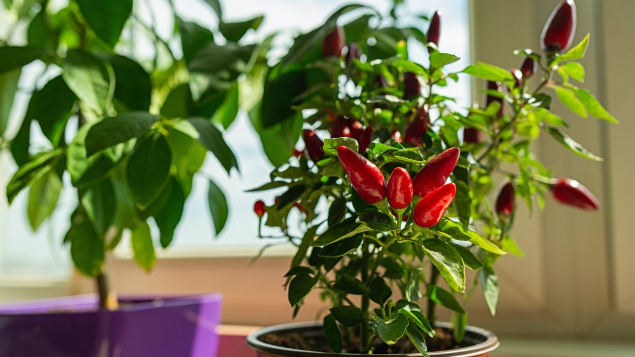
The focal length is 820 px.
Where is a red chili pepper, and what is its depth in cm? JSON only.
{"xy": [362, 175], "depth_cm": 39.4}
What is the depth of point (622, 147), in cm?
67.1
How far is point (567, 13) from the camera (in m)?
0.478
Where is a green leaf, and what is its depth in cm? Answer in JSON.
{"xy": [149, 170], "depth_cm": 52.3}
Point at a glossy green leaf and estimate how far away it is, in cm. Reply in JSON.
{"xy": [43, 198], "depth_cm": 66.5}
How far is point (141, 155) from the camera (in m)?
0.527
